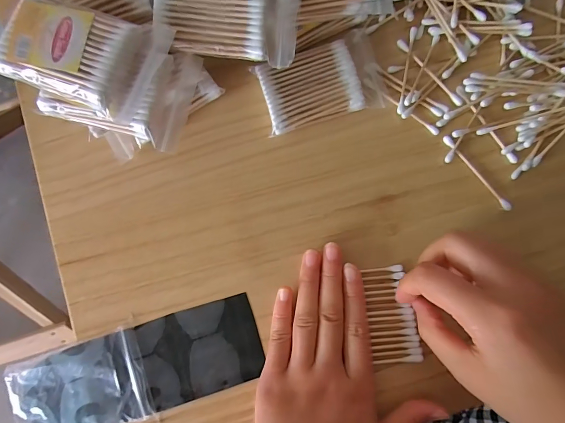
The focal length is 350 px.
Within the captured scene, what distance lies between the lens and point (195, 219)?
0.26 meters

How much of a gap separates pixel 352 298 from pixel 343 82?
0.517ft

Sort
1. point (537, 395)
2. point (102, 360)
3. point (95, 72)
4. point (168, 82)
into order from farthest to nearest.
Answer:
point (102, 360) > point (168, 82) > point (95, 72) > point (537, 395)

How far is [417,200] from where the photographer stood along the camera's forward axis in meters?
0.26

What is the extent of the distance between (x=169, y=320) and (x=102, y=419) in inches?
3.18

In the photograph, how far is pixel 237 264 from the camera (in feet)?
0.85

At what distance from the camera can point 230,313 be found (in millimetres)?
255

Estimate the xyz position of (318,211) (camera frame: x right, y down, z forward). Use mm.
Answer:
(27, 0, 261)

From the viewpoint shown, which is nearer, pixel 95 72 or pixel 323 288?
pixel 95 72

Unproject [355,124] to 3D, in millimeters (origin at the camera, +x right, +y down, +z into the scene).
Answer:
(56, -67, 266)

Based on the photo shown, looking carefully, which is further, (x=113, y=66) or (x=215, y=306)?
(x=215, y=306)

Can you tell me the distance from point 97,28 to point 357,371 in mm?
263

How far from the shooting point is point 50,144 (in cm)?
27.2

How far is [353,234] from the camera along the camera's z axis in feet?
0.85

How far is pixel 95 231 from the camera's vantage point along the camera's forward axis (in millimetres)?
266

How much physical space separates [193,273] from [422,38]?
0.848 ft

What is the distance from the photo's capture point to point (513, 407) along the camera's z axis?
0.589ft

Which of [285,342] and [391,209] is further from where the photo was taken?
[391,209]

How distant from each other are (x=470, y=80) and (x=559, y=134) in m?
0.08

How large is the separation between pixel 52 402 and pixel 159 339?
0.09m

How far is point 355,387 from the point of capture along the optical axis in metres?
0.22

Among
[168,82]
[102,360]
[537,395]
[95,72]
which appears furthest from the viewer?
[102,360]

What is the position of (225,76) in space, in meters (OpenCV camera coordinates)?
(-0.044, -0.105, 0.270)
